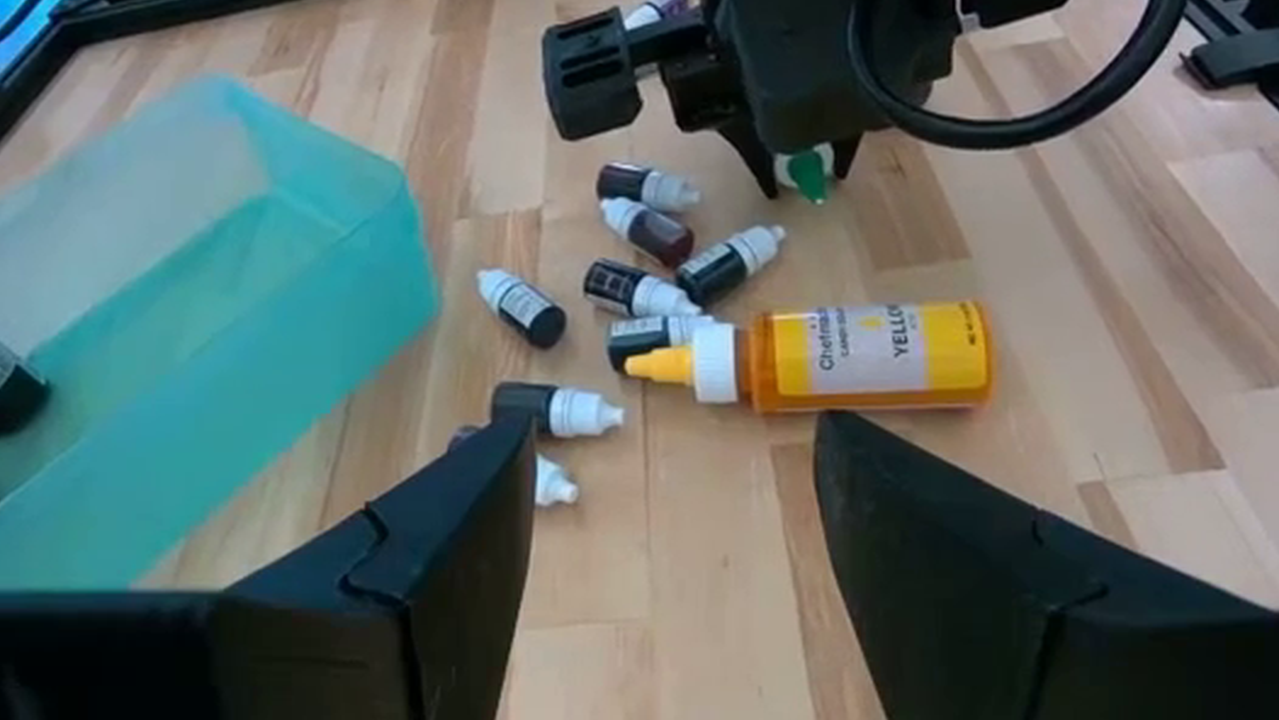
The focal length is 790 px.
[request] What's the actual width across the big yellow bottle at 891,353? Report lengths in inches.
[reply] 1.3 inches.
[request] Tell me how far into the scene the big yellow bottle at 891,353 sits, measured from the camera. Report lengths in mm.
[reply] 249 millimeters.
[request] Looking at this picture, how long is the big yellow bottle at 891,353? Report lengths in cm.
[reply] 11.9 centimeters.
